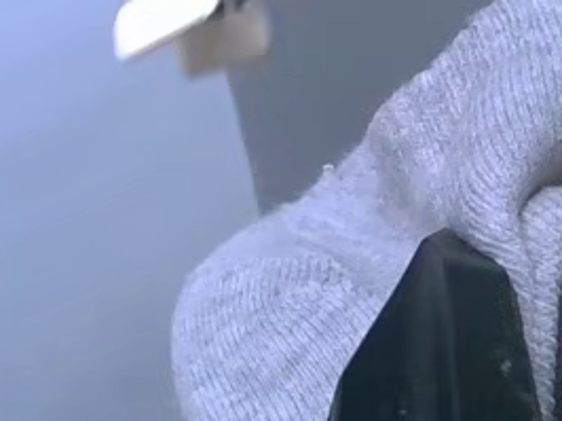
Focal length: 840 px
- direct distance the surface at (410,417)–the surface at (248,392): 48 millimetres
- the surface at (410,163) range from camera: 107 millimetres
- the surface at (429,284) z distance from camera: 73 millimetres
